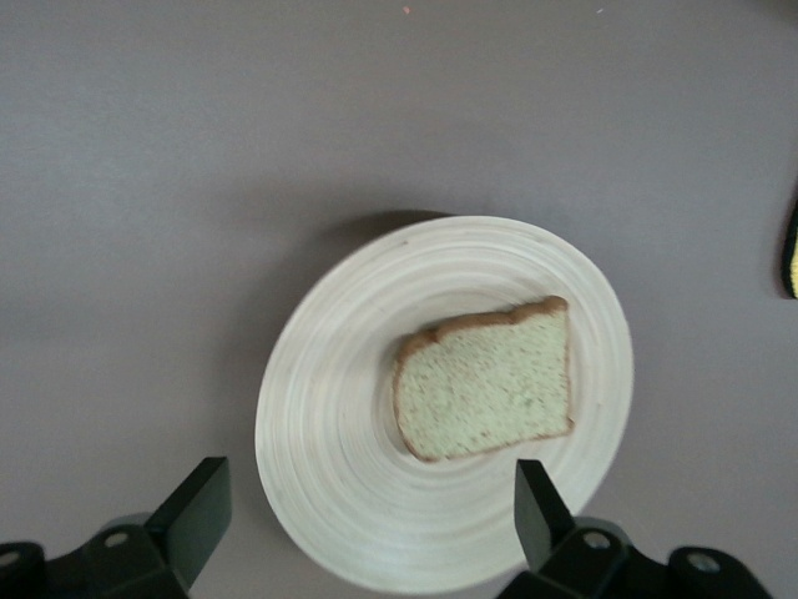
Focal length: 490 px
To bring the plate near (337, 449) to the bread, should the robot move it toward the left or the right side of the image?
Right

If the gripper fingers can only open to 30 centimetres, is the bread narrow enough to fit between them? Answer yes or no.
Yes

